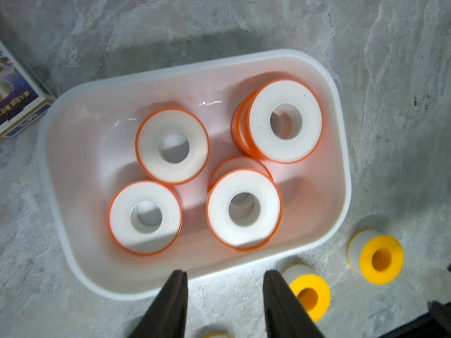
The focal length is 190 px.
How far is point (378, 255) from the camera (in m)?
0.24
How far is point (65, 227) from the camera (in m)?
0.15
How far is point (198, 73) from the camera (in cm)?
16.3
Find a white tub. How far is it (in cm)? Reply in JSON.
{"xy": [87, 157], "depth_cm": 19.5}
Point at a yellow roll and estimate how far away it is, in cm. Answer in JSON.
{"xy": [374, 251], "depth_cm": 23.3}
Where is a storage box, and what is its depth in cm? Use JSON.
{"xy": [3, 98], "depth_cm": 18.2}
